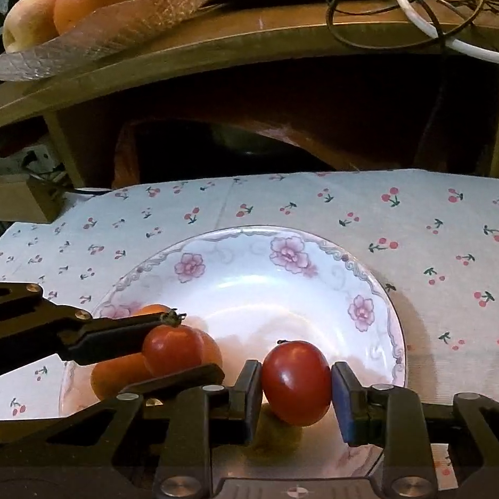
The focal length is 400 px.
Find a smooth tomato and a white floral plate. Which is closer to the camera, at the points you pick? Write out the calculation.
Smooth tomato: pixel (295, 371), depth: about 13.4 cm
White floral plate: pixel (253, 287), depth: about 23.4 cm
Comparison: 13.4 < 23.4
Answer: smooth tomato
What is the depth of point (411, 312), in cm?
21.5
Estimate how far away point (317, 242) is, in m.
0.22
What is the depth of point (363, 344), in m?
0.19
